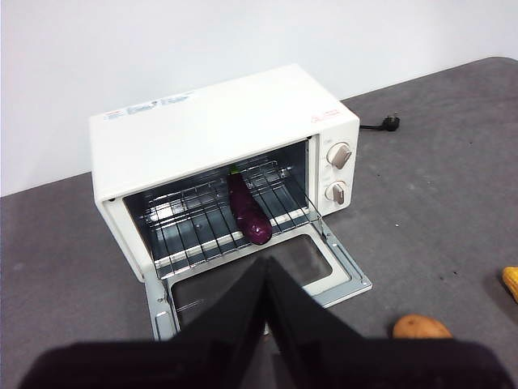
**how wide the eggplant is? [millimeters]**
~40 mm

**Estimate depth: the eggplant. [millimeters]**
~517 mm

**Estimate how far from the lens the open door is. [millimeters]**
~505 mm

